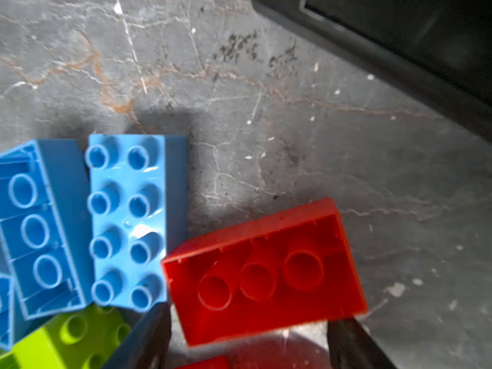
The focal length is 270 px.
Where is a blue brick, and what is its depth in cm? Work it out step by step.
Position in the image: (138, 165)
Opposite edges: (135, 135), (135, 310)
Apparent size = 310 − 135 = 175 px
True size ≈ 6.1 cm
Depth = focal length × true size / apparent size = 270 × 6.1 / 175 = 9.4 cm
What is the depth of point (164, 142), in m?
0.097
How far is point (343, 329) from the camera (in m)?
0.078
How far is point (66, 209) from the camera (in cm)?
10.5
